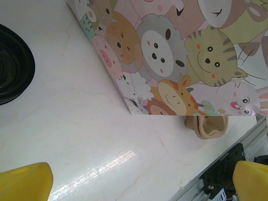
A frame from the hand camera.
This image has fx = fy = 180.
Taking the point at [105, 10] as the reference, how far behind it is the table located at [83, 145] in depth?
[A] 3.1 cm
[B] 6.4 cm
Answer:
B
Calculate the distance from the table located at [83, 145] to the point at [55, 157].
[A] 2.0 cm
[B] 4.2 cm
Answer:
B
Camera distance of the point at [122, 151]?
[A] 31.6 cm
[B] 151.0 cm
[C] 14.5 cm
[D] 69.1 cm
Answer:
A
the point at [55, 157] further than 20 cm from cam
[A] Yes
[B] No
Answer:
A
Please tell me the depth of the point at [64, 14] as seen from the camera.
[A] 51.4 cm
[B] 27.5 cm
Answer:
B
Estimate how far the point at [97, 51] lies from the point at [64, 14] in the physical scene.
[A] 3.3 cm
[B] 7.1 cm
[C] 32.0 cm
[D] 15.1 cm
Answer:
B
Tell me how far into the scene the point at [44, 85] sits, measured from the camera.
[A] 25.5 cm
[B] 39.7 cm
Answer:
A
